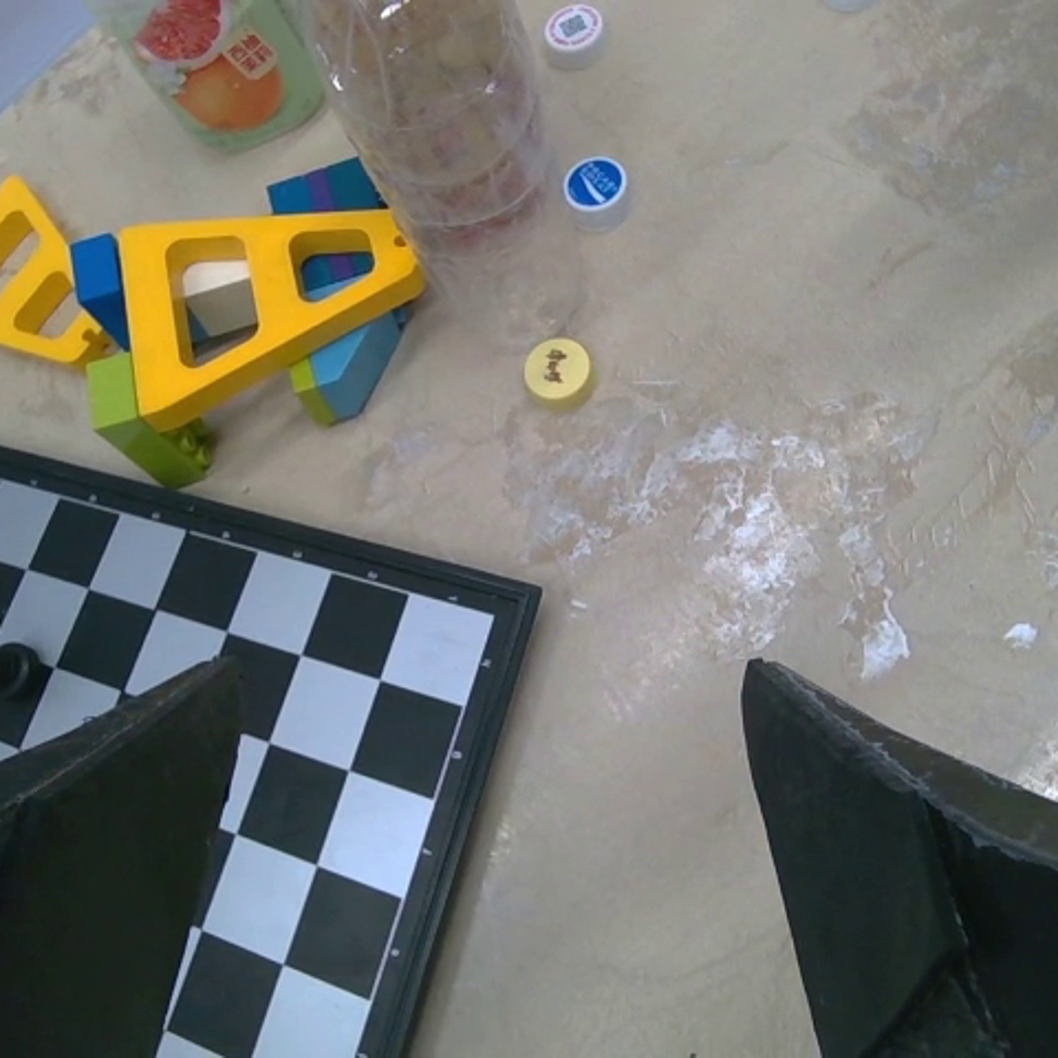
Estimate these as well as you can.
- Suppose a radar at the camera lens pinged once. Would the echo off the white cap @ (574, 34) arrive after the echo off the bottle @ (430, 78)?
- yes
- Towing the yellow cap @ (558, 375) and the bottle @ (430, 78) away from the lens together, is the yellow cap @ (558, 375) the trailing one?
- no
